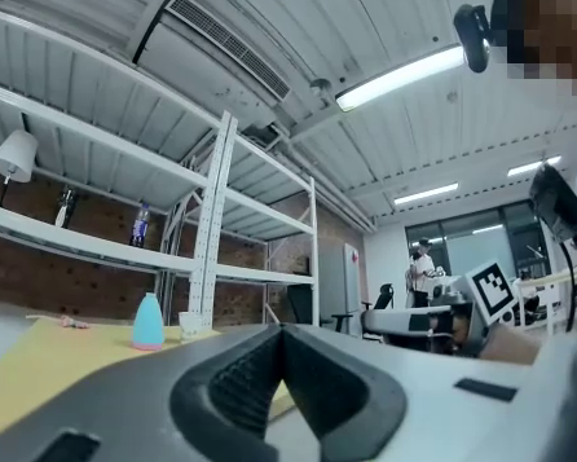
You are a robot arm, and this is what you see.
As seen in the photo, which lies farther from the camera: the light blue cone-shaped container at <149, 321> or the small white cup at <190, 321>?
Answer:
the small white cup
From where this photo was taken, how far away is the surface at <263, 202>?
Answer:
6.9 feet
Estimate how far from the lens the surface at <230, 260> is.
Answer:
5.6 feet
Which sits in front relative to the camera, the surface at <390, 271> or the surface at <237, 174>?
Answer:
the surface at <237, 174>
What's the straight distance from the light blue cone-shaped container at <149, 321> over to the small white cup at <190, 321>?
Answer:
0.4 feet
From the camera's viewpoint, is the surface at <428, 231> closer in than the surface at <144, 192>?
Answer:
nope
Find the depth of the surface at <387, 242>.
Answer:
15.8 feet
